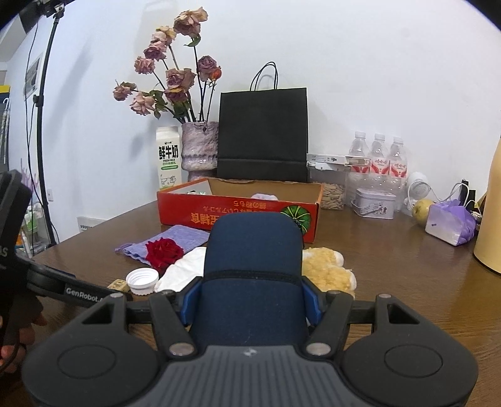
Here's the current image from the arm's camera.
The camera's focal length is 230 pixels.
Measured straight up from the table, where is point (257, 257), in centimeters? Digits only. 10.1
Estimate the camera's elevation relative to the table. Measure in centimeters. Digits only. 16.2
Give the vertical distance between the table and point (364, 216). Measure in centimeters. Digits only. 0.0
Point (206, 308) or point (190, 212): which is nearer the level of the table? point (190, 212)
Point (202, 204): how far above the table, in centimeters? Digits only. 5.5
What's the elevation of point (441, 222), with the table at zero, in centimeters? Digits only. 4.1
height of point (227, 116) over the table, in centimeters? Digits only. 25.3
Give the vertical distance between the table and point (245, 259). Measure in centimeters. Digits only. 10.1
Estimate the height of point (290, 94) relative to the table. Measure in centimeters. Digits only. 30.7
